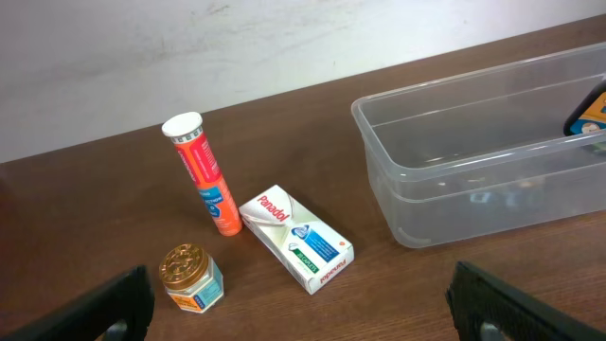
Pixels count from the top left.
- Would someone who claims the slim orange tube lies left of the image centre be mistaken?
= no
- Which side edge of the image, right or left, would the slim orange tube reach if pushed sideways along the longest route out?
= right
